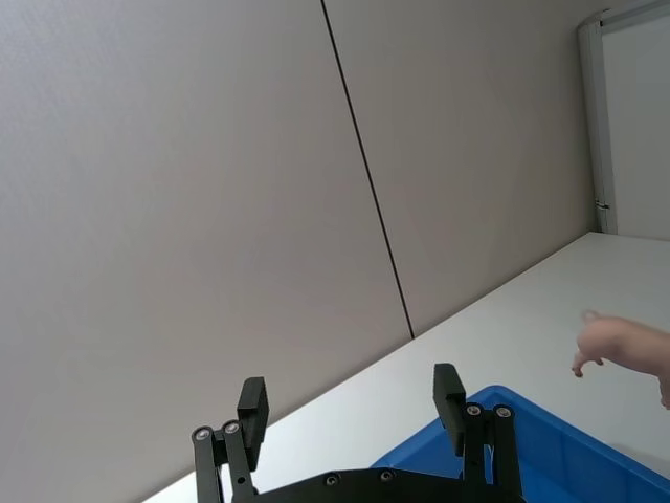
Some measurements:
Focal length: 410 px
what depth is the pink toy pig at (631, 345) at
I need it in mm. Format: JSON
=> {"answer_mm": 265}
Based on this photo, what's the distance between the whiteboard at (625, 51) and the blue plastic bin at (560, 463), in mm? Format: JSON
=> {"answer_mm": 601}
